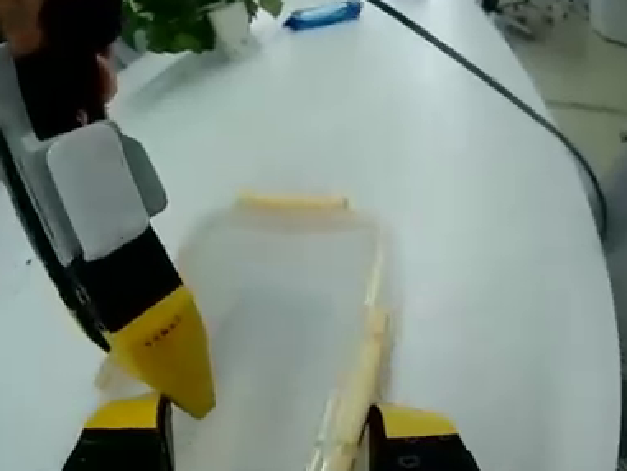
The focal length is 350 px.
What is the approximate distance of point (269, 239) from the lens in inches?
10.45

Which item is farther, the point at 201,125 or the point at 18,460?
the point at 201,125

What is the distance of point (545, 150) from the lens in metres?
0.26

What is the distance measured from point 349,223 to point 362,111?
0.540ft

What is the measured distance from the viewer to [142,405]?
0.09 metres

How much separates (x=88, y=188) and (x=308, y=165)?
26.1 cm

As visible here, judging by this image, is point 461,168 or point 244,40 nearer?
point 461,168

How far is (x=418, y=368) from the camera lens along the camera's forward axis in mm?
174

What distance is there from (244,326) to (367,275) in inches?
3.38

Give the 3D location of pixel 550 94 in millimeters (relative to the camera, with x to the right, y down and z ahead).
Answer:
(1506, -853, 1670)

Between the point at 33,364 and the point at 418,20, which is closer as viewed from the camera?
the point at 33,364

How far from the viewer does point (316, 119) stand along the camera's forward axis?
37.2cm

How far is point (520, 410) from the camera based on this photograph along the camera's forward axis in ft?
0.46

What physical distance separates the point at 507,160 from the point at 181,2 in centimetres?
59.4

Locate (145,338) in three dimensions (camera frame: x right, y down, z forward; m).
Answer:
(-0.042, 0.026, 0.078)

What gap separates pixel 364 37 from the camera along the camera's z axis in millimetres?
545

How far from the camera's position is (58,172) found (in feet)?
0.19

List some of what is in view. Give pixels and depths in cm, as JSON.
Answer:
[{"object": "white table", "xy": [453, 172], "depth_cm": 26.7}]
